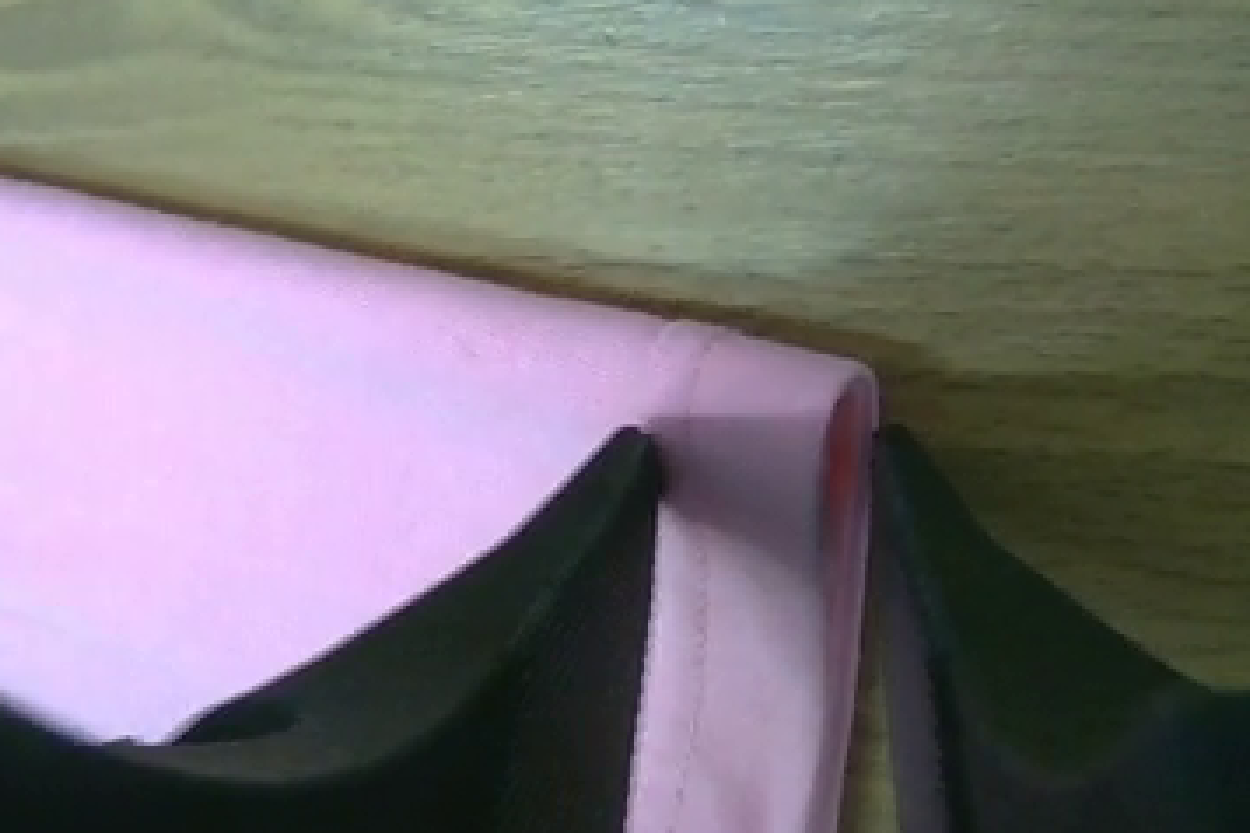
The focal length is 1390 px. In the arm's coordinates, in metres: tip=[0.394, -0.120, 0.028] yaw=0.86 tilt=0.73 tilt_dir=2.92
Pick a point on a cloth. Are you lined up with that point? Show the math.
Cloth: pixel (82, 460)
Where the gripper would land if lowered vertically: (766, 453)
Gap right in the picture ≈ -0.110 m
Gap up in the picture ≈ -0.017 m
Picture right, in the arm's axes = (cos(yaw), sin(yaw)) = (cos(0.86), sin(0.86)) = (0.652, 0.758)
Picture up, in the arm's axes = (-sin(yaw), cos(yaw)) = (-0.758, 0.652)
Move = gap right · picture right + gap up · picture up = -0.110 · (0.652, 0.758) + (-0.017) · (-0.758, 0.652) = (-0.059, -0.094) m
Target = tip + move = (0.394, -0.120) + (-0.059, -0.094) = (0.335, -0.214) m
Distance to move = √((-0.059)² + (-0.094)²) = 0.111 m
Lined up (within 0.02 m)? 0.111 ≥ 0.02, so no
